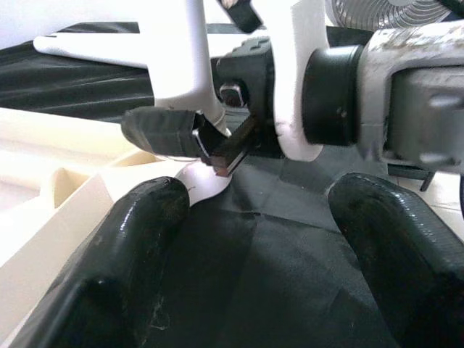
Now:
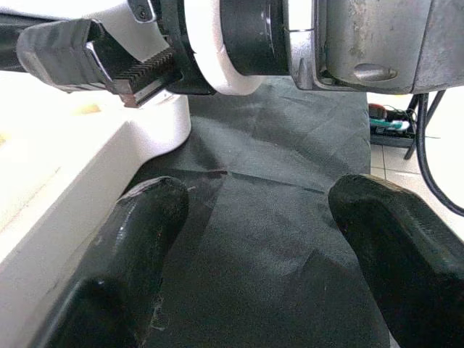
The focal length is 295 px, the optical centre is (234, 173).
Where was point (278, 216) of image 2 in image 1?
[307, 256]
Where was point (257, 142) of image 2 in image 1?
[286, 185]
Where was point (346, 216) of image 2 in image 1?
on the gripper
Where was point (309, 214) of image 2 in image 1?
[335, 256]
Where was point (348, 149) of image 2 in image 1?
hidden
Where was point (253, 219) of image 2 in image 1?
[285, 258]
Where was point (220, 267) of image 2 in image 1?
[257, 302]
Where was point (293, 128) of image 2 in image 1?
[318, 173]
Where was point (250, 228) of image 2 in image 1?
[283, 267]
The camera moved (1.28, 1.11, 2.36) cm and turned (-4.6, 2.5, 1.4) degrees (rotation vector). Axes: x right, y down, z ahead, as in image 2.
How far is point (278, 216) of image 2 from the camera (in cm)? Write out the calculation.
Match in image 1: (307, 256)
Lens distortion: small
Without the rotation = (307, 256) rotated by (4.6, -2.5, -1.4) degrees = (294, 229)
Disparity in x = 294 - 278 = 16 px
Pixels from centre = 294 - 234 = 60 px
Depth = (focal length * move right - pixels from centre * move ahead) / disparity = (295 * 1.28 - 60 * 2.36) / 16 = (377.6 - 141.6) / 16 = 236 / 16 = 14.8 cm
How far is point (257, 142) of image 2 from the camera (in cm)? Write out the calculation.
Match in image 1: (286, 185)
Lens distortion: small
Without the rotation = (286, 185) rotated by (4.6, -2.5, -1.4) degrees = (273, 160)
Disparity in y = 160 - 142 = 18 px
Pixels from centre = 160 - 173 = -13 px
Depth = (focal length * move down - pixels from centre * move ahead) / disparity = (295 * 1.11 - (-13) * 2.36) / 18 = (327.45 - (-30.68)) / 18 = 358.13 / 18 = 19.9 cm
